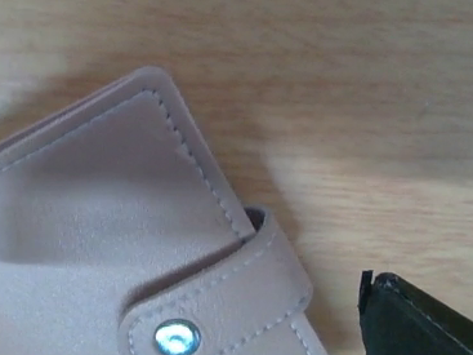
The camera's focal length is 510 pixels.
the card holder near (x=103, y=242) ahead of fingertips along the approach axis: 1.3 centimetres.
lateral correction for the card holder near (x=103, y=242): Left.
